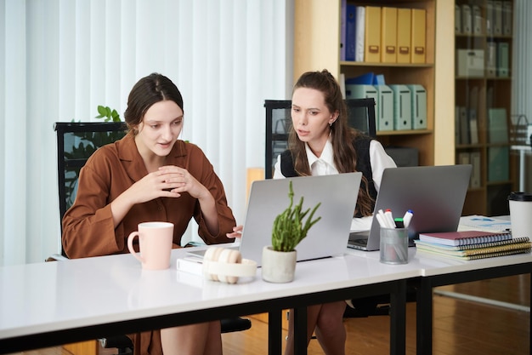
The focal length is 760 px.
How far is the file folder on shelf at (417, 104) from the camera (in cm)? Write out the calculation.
Endpoints: (416, 84), (421, 129)
Physical size ≈ 26.8 cm
Apparent size = sqrt((421 - 416)^2 + (129 - 84)^2) = 45 px
Distance = focal length * physical size / apparent size = 760 * 26.8 / 45 = 452.6 cm
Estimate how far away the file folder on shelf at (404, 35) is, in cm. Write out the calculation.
Endpoints: (404, 8), (404, 63)
Physical size ≈ 31.9 cm
Apparent size = 63 - 8 = 55 px
Distance = focal length * physical size / apparent size = 760 * 31.9 / 55 = 440.8 cm
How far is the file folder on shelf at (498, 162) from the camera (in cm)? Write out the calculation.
Endpoints: (498, 146), (497, 182)
Physical size ≈ 21.1 cm
Apparent size = sqrt((498 - 497)^2 + (182 - 146)^2) = 36 px
Distance = focal length * physical size / apparent size = 760 * 21.1 / 36 = 445.4 cm
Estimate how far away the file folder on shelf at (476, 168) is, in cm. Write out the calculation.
Endpoints: (475, 151), (475, 188)
Physical size ≈ 22.3 cm
Apparent size = 188 - 151 = 37 px
Distance = focal length * physical size / apparent size = 760 * 22.3 / 37 = 458.1 cm
